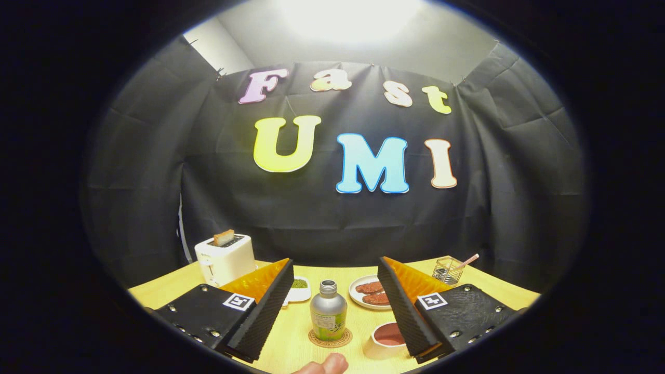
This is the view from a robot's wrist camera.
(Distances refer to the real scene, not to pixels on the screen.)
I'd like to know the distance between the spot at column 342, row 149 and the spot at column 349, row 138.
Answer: approx. 7 cm
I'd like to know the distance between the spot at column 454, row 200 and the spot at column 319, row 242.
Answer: approx. 71 cm
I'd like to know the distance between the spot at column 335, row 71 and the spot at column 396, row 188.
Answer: approx. 86 cm
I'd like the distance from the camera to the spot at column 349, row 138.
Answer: approx. 70 cm
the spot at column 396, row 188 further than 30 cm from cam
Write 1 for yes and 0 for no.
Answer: 1
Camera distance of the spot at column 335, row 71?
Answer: approx. 76 cm
